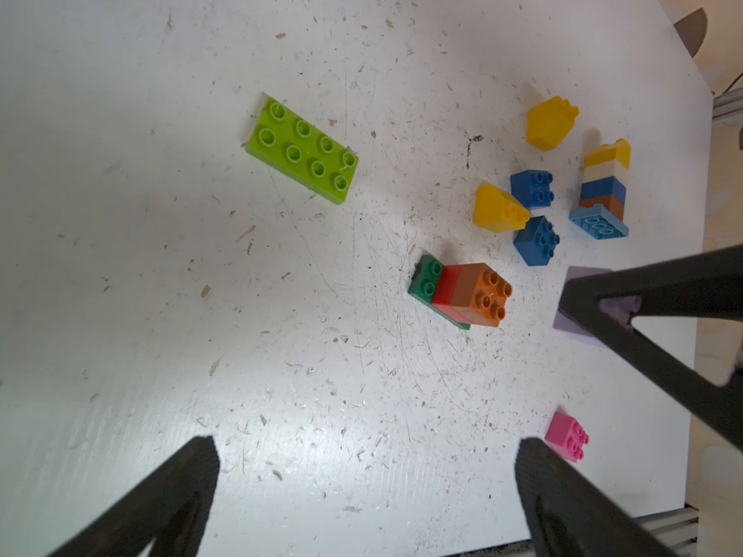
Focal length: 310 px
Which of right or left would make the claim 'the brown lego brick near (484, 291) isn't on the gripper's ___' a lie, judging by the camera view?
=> Right
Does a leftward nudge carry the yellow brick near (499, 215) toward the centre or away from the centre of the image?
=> Toward the centre
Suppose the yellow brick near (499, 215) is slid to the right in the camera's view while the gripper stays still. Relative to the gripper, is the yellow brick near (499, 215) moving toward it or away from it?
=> Away from it
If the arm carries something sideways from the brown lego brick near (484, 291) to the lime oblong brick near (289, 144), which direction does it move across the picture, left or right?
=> Left
